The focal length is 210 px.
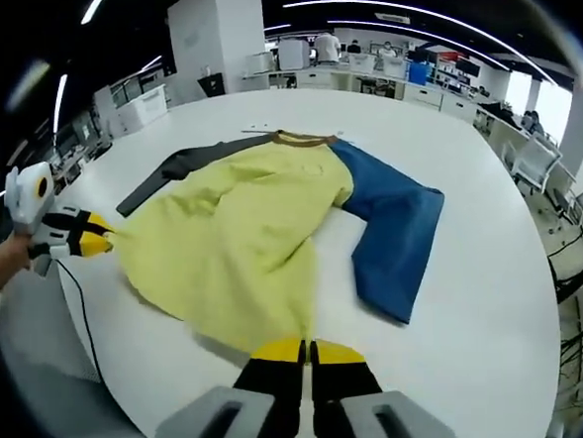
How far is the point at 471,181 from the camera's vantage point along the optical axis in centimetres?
29.7

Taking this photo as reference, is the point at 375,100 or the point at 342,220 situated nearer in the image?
the point at 342,220

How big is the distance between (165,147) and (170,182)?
0.936ft

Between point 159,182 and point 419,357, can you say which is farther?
point 159,182

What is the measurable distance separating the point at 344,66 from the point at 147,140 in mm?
2314

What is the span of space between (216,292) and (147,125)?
4.599 feet

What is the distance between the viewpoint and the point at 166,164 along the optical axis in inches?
16.06

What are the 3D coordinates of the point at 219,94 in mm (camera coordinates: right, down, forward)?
(-938, -1612, 2220)

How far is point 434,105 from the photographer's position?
148.5 centimetres

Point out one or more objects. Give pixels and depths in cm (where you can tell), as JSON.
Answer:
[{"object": "thin cable", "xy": [83, 314]}, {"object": "blue sleeve", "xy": [396, 225], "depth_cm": 21.0}, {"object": "yellow hem", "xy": [267, 329], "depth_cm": 12.7}]

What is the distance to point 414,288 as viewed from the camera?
17.1 centimetres

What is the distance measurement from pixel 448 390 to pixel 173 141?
0.82 meters

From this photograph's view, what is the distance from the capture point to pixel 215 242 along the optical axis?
193 mm

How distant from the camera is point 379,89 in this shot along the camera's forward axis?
352.5cm

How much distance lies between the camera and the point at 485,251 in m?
0.19

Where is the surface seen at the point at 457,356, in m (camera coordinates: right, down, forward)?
(0.153, 0.122, 0.114)

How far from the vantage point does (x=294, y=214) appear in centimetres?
21.9

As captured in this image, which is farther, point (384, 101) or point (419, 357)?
point (384, 101)
